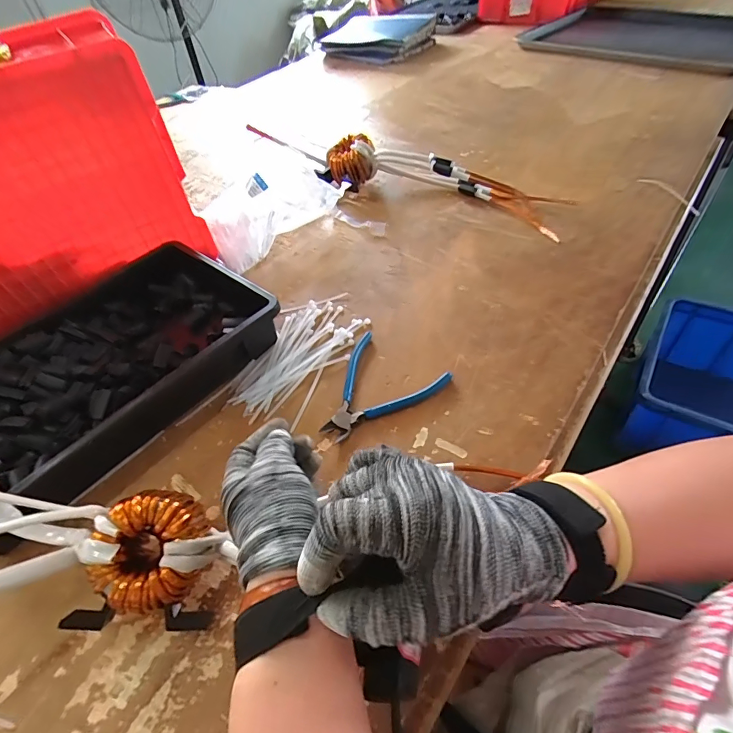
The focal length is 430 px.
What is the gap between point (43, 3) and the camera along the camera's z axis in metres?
1.966

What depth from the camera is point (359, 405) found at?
461 millimetres

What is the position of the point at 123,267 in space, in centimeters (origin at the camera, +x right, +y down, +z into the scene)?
(-34.3, -14.0, 60.0)

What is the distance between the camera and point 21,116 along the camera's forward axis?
44.4 cm

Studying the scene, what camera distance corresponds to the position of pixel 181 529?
316mm

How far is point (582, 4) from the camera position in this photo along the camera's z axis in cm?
127.6

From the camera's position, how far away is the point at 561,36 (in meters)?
1.134

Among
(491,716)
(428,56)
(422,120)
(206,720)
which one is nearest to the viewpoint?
(206,720)

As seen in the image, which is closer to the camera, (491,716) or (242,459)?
(242,459)

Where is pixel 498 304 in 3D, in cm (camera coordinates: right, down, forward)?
(16.7, -7.9, 54.0)

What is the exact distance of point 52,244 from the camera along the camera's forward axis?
53.2cm

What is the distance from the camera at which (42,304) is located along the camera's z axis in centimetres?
57.1

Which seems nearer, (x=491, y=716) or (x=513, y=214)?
(x=491, y=716)

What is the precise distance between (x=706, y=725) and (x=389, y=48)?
4.799ft

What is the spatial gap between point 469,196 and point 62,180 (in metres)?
0.569

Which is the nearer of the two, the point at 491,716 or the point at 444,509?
the point at 444,509

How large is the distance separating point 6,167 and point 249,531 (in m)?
0.496

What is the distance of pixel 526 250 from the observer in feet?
1.970

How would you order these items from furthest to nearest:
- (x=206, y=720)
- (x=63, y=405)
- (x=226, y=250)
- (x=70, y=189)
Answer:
(x=226, y=250) → (x=70, y=189) → (x=63, y=405) → (x=206, y=720)

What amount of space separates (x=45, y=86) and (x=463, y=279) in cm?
51.3

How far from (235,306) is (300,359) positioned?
5.16 inches

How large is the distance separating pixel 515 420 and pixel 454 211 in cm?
39.9

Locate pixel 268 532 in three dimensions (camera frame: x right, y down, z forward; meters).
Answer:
(-0.057, 0.097, 0.249)
